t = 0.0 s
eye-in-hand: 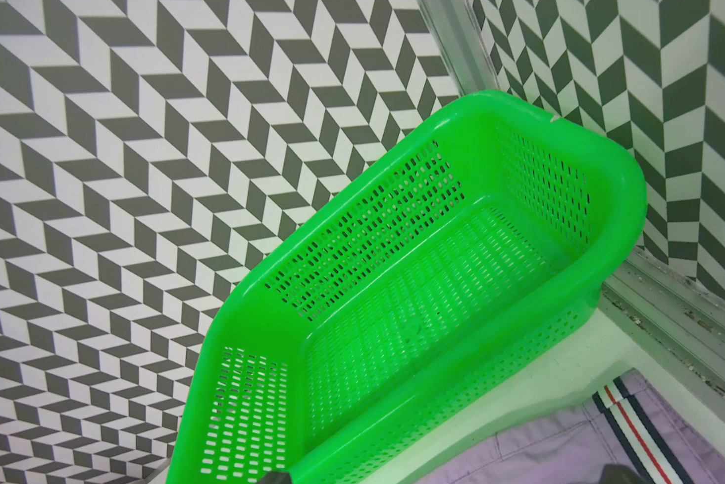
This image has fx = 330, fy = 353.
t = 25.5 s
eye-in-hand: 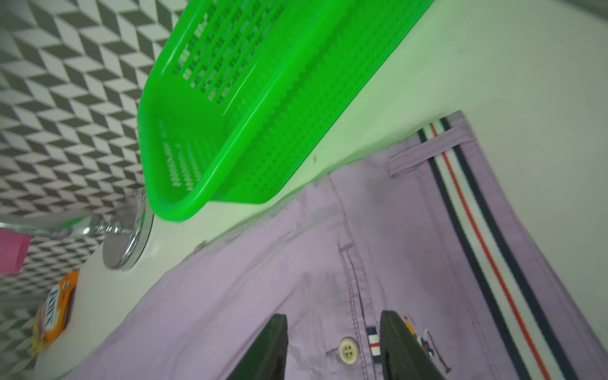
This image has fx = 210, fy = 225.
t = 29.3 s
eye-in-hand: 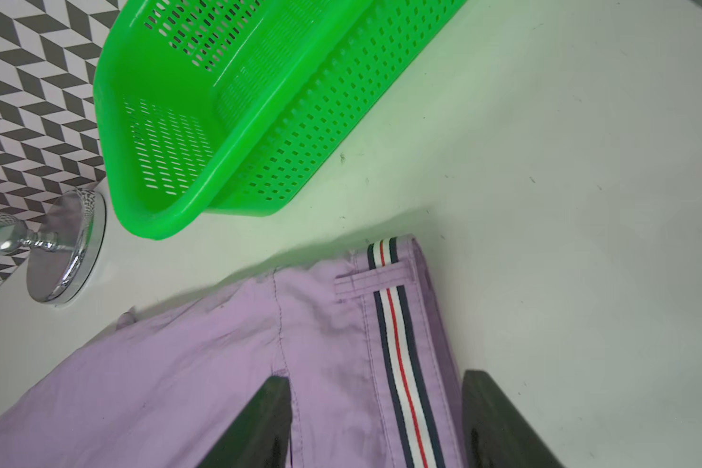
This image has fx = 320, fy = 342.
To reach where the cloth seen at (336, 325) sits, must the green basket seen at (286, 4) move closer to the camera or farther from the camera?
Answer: closer
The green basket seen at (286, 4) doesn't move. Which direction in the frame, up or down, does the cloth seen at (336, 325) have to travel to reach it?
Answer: up
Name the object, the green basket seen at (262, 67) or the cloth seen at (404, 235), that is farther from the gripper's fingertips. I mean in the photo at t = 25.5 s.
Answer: the green basket
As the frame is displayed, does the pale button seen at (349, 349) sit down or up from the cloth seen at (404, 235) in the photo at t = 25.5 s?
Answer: down
